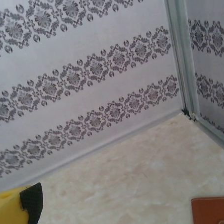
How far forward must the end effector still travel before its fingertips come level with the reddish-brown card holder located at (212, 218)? 5.7 inches
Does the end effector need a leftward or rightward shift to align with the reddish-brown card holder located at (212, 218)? right
